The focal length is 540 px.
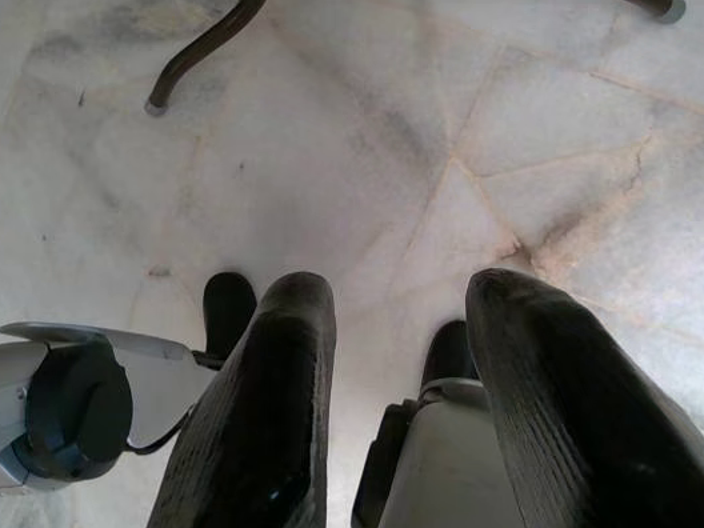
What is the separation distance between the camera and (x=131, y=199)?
0.744 metres

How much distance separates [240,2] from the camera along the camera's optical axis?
0.551 meters

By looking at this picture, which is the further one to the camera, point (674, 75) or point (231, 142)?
point (231, 142)

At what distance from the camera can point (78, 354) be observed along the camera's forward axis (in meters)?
0.322

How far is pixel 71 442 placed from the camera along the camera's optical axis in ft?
0.993

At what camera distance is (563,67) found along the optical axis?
62.6cm

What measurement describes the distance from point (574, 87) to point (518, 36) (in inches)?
3.54

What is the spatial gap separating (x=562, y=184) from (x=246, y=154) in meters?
0.396

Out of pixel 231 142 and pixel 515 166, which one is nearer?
pixel 515 166

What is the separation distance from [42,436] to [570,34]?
648mm

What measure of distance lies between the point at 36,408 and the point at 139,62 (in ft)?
1.962

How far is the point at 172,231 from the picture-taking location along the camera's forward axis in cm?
72.8

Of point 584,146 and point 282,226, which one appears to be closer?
point 584,146

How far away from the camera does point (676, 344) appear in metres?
0.596

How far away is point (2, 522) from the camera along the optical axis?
762 millimetres

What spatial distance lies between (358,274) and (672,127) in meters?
0.392

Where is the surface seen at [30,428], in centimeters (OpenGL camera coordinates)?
(-17.7, -9.0, -29.3)

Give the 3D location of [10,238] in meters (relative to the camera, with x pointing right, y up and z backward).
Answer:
(-0.506, 0.039, -0.786)

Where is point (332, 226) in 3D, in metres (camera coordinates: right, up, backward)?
(-0.025, 0.048, -0.680)

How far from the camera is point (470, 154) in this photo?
64.5 cm

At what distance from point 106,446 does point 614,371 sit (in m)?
0.339
